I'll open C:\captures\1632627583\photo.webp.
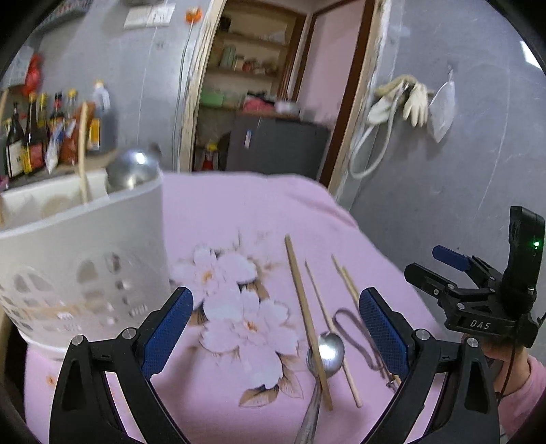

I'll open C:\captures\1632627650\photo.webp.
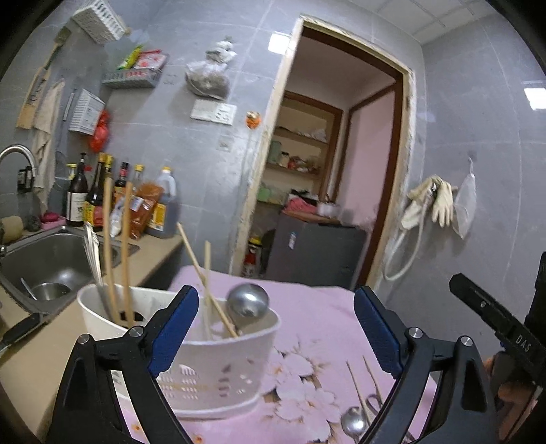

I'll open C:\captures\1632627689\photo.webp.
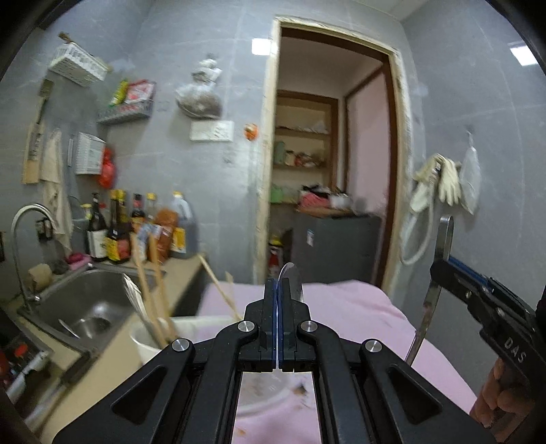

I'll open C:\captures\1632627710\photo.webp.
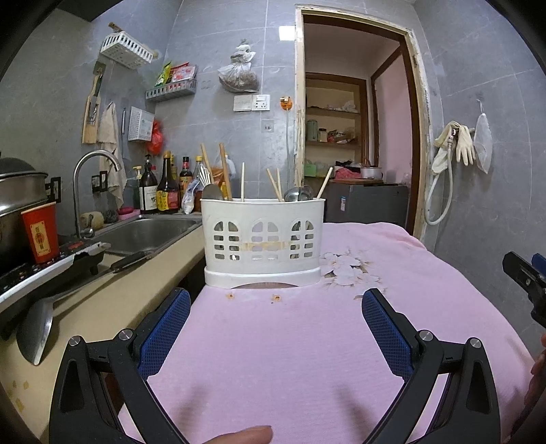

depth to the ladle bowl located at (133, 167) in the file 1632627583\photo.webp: 0.108 m.
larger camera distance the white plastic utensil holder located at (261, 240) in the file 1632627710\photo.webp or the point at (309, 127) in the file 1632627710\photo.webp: The point at (309, 127) in the file 1632627710\photo.webp.
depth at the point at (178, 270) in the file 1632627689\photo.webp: 0.643 m.
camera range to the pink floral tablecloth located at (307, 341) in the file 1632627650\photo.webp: 0.336 m.
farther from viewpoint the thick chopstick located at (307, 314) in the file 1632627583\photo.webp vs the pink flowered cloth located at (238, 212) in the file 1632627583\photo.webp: The pink flowered cloth.
